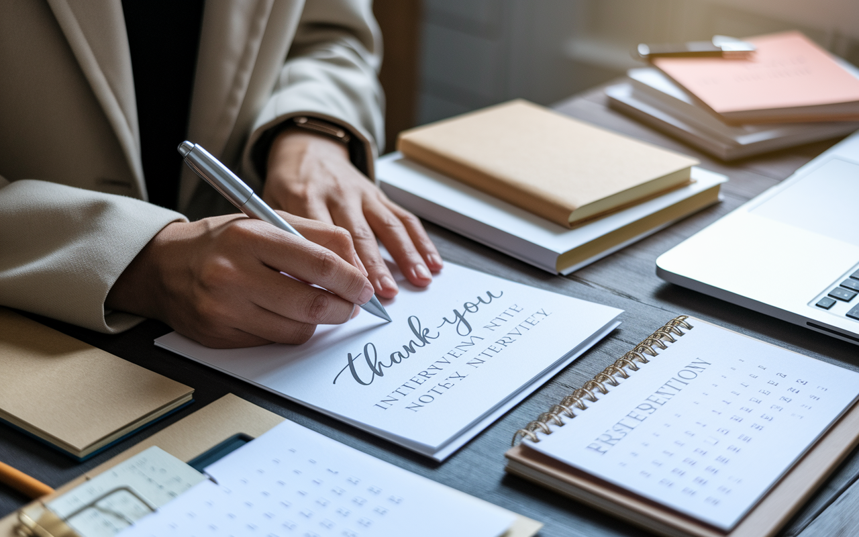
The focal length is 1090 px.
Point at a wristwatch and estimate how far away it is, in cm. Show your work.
Position in the image: (322, 128)
Endpoints: (292, 119), (350, 137)
Size in pixels = sqrt((350 - 292)^2 + (137 - 119)^2) = 61 px
Actual size: about 4.0 cm
Depth = focal length * actual size / size in pixels = 1090 * 4.0 / 61 = 71.5 cm
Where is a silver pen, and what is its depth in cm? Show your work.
Position in the image: (247, 199)
Endpoints: (178, 144), (390, 319)
Size in pixels = sqrt((390 - 178)^2 + (319 - 144)^2) = 275 px
Actual size: about 13.9 cm
Depth = focal length * actual size / size in pixels = 1090 * 13.9 / 275 = 55.1 cm
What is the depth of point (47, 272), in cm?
54.8
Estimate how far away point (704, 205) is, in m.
0.698
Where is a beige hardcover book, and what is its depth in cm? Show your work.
Position in the image: (546, 162)
Endpoints: (399, 138), (686, 182)
Size in pixels = sqrt((686 - 399)^2 + (182 - 138)^2) = 290 px
Actual size: about 18.4 cm
Depth = focal length * actual size / size in pixels = 1090 * 18.4 / 290 = 69.2 cm
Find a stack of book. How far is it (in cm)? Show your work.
Position in the image: (541, 183)
Endpoints: (376, 168), (717, 201)
Size in pixels = sqrt((717 - 376)^2 + (201 - 168)^2) = 343 px
Actual size: about 21.3 cm
Depth = focal length * actual size / size in pixels = 1090 * 21.3 / 343 = 67.7 cm
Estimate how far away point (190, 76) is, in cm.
72.1
